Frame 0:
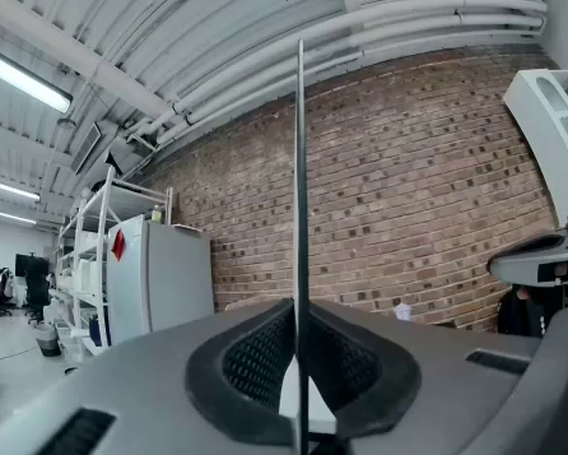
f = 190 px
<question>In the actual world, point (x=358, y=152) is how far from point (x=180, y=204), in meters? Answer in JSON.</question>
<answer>{"value_m": 1.59}</answer>
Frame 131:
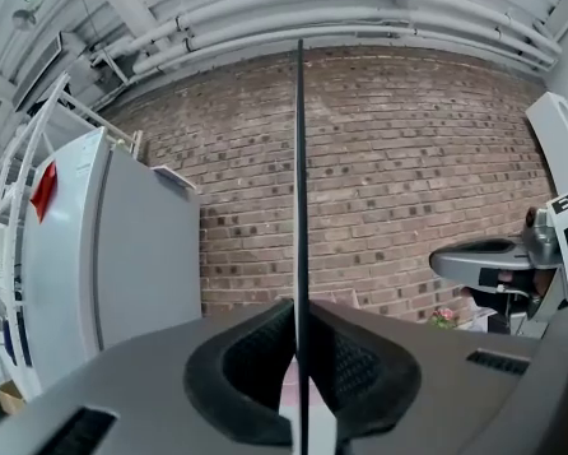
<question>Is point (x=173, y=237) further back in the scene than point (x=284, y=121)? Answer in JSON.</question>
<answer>{"value": false}</answer>
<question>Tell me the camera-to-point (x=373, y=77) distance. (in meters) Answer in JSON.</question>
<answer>{"value_m": 0.89}</answer>
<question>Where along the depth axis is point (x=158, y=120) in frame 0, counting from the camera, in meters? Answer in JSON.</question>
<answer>{"value_m": 1.38}</answer>
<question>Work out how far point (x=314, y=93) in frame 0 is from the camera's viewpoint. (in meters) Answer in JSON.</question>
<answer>{"value_m": 1.26}</answer>
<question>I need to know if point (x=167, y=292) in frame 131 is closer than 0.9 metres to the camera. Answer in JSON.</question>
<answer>{"value": true}</answer>
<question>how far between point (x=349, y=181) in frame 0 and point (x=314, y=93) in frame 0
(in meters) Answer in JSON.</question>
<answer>{"value_m": 0.79}</answer>
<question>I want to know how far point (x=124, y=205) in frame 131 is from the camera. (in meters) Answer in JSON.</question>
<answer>{"value_m": 0.44}</answer>
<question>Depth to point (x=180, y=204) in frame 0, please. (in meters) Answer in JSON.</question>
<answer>{"value_m": 1.70}</answer>
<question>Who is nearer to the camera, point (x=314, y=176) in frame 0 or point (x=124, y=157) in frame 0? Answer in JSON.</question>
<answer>{"value": "point (x=314, y=176) in frame 0"}</answer>
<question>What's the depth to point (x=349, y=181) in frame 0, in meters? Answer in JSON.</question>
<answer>{"value_m": 1.08}</answer>
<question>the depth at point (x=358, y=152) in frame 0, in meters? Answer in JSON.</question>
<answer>{"value_m": 1.07}</answer>
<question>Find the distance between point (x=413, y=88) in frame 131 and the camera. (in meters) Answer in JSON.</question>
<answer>{"value_m": 0.84}</answer>
